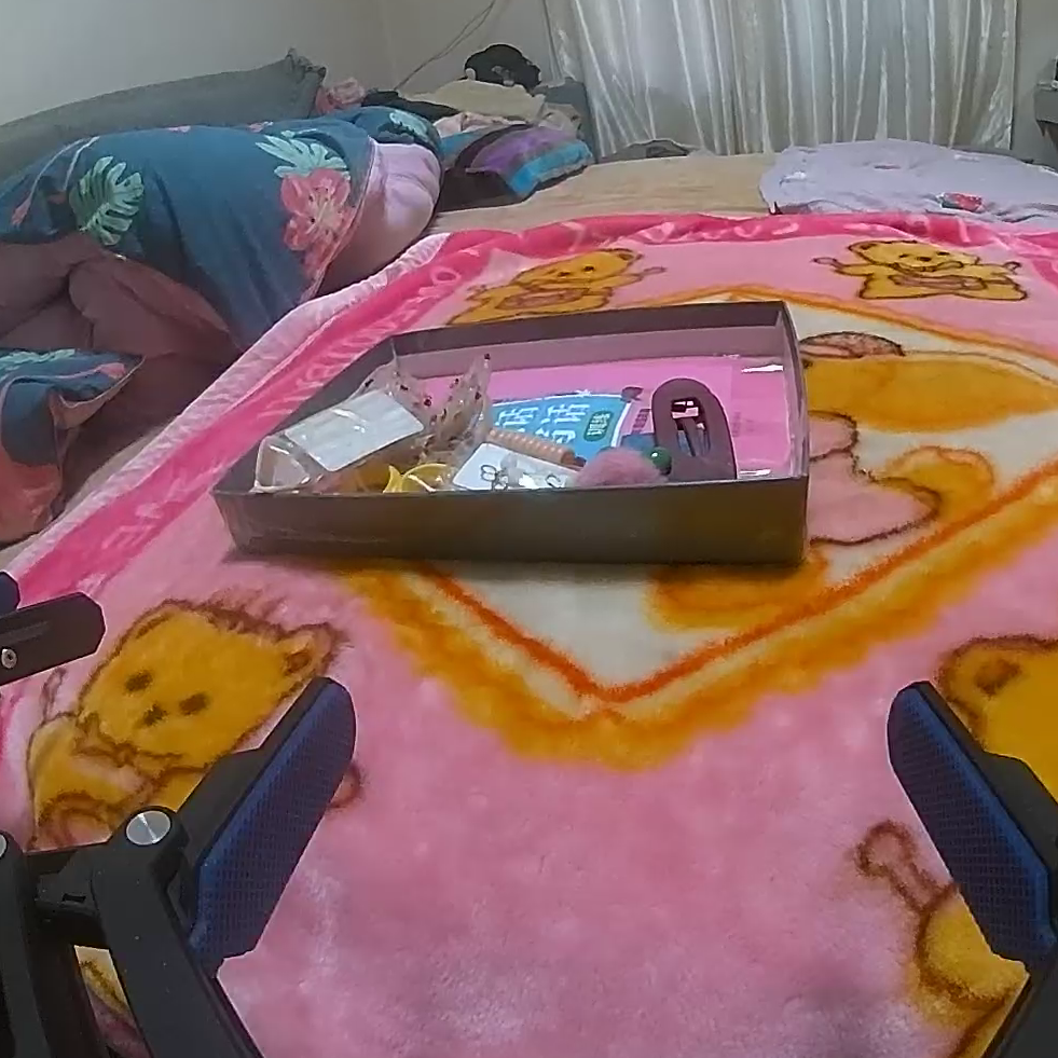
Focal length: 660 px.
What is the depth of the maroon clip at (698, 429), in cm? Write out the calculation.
Actual span ≈ 3.3 cm
Edges: (654, 438), (726, 424)
Apparent span = √((726 - 654)² + (438 - 424)²) = 73 px
Distance from the camera = focal length · actual span / apparent span = 660 · 3.3 / 73 = 29.8 cm
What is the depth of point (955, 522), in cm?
26.7
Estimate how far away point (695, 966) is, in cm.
13.9
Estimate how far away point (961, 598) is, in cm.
23.0
